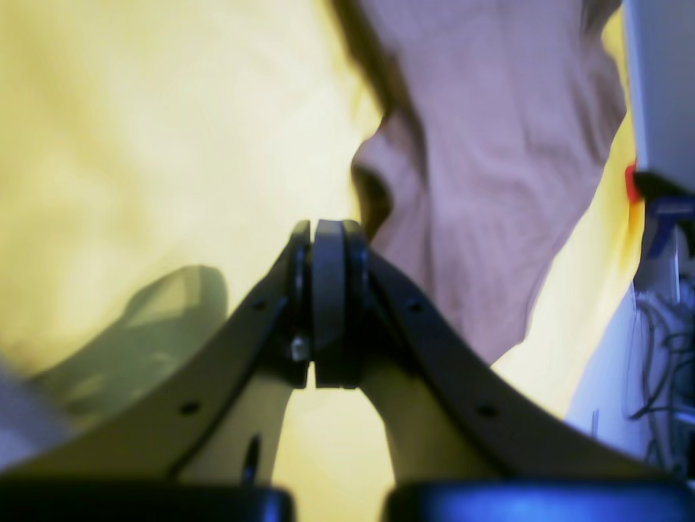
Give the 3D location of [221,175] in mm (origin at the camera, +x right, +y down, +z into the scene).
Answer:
(-53, -36, 165)

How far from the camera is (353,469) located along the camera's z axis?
23.7 cm

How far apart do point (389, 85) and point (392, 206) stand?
70 mm

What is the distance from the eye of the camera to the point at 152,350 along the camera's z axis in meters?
0.15

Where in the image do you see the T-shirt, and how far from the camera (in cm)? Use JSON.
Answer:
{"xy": [491, 180], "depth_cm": 31.7}

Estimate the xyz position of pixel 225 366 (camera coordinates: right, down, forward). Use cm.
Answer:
(-2.1, 1.8, 6.6)

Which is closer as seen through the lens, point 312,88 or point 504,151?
point 312,88

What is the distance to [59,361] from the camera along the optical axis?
12.9cm

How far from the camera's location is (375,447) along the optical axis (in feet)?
0.82

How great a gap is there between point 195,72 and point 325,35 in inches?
2.95

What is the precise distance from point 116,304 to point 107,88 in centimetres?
7.5

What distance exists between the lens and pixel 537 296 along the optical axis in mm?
405

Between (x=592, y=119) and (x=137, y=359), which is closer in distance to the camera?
(x=137, y=359)

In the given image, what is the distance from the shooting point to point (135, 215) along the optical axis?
0.468 feet

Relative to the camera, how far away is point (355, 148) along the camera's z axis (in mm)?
217

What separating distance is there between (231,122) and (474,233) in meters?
0.20

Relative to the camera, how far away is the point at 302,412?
20.6 cm

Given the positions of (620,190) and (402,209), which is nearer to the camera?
(402,209)
